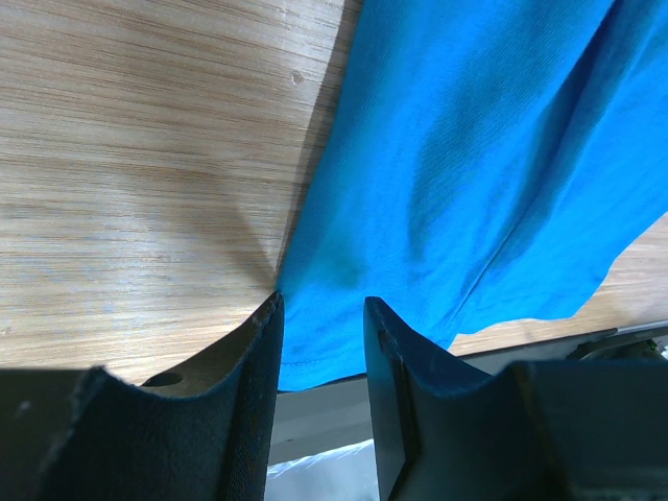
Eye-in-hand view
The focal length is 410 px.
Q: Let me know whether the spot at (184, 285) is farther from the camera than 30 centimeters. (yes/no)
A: no
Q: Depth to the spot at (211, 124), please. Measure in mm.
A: 94 millimeters
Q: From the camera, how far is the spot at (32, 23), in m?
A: 0.070 meters
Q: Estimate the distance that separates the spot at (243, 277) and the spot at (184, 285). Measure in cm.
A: 1.9 centimeters
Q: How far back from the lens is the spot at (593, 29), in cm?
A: 10.6 centimeters
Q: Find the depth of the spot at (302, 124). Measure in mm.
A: 103 millimeters
